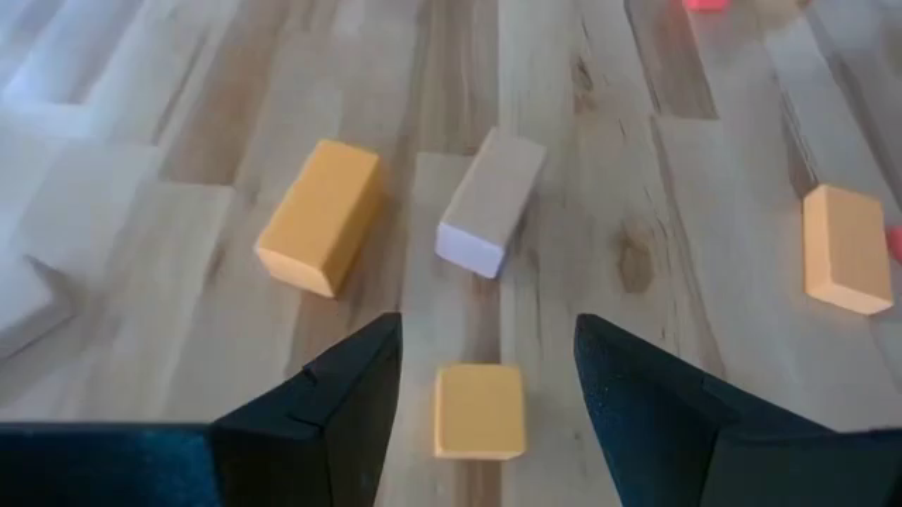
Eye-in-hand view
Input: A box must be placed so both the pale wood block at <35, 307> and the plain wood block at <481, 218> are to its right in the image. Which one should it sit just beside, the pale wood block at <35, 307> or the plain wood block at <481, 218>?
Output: the pale wood block
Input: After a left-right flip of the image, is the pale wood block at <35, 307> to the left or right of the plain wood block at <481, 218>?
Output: right
